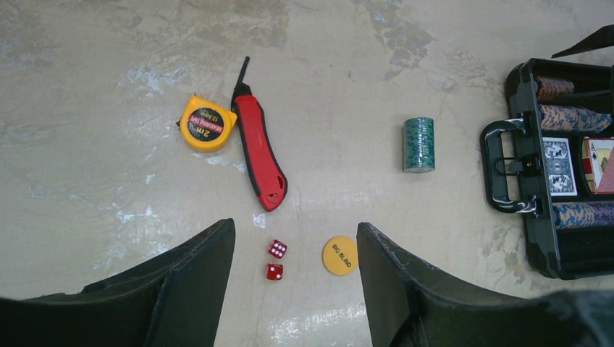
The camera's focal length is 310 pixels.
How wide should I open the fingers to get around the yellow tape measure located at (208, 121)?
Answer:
2.2 in
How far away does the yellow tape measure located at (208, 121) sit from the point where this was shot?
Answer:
14.1 in
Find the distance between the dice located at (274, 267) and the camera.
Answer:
14.1 in
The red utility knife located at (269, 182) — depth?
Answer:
14.4 in
